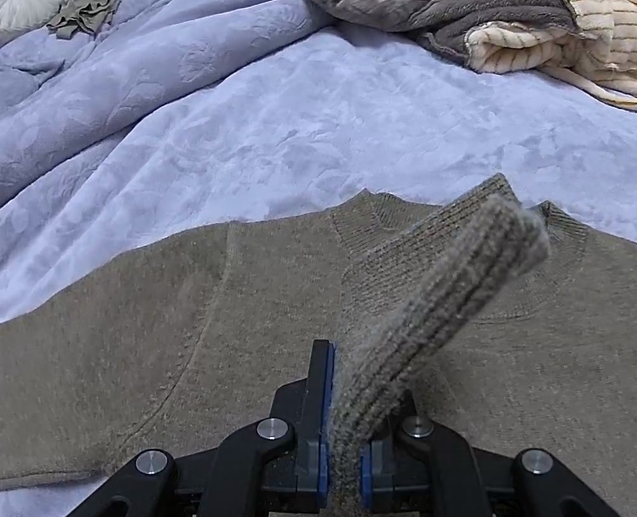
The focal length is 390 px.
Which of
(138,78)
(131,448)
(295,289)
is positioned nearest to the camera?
(131,448)

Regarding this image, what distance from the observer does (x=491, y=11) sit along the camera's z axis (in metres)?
0.35

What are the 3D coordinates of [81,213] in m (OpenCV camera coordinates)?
(-0.226, -0.042, 0.323)

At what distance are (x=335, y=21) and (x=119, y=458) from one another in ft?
2.01

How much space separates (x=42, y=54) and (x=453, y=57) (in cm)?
87.7

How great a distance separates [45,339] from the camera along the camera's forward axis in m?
0.23

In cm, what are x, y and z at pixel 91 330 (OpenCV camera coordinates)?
(-15.6, 4.9, 23.2)

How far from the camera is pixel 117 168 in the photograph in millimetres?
353

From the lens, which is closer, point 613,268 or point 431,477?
point 431,477

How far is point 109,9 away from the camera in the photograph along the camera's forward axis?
2.581 ft

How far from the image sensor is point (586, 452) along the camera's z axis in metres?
0.16

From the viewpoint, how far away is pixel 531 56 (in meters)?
0.37

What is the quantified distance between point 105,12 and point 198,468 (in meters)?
1.12

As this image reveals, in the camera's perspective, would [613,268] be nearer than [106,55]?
Yes

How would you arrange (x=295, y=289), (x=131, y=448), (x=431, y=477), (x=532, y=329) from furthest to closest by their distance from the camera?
(x=295, y=289) > (x=532, y=329) > (x=131, y=448) > (x=431, y=477)

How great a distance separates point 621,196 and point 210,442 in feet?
1.15

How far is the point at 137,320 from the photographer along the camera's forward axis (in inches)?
9.38

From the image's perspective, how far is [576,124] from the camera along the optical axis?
294mm

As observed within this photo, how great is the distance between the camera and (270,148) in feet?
1.08

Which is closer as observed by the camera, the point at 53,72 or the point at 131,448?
the point at 131,448

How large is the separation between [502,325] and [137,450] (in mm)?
225

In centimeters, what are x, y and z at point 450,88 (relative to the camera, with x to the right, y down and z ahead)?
(13.7, -17.9, 36.7)

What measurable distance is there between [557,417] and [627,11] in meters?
0.49
